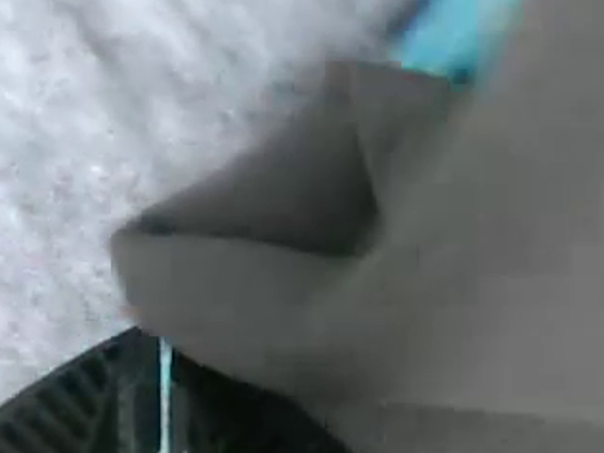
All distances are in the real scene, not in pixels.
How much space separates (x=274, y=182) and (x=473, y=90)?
3.4cm

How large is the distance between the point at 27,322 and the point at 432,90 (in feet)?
0.314

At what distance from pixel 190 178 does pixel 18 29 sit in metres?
0.036

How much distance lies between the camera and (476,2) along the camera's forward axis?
0.112 meters

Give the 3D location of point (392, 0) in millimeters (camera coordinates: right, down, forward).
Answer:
(13, -32, 124)

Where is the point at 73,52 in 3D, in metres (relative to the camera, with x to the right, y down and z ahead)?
(-0.036, -0.027, 0.133)

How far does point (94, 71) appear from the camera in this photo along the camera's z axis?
134 millimetres

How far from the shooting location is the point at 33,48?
13.3 cm

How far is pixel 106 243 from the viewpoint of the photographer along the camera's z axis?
6.09 inches

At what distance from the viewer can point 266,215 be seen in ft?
0.438

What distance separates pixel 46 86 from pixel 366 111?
0.053 m

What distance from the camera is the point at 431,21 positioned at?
119mm

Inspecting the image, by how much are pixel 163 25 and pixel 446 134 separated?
45mm

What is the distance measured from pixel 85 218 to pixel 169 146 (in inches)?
0.91

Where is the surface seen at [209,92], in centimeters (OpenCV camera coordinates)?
(-1.5, -2.1, 13.5)

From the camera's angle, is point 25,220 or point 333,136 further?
point 25,220

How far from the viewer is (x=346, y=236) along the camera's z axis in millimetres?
131

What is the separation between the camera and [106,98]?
137mm

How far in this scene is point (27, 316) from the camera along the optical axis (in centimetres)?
16.7
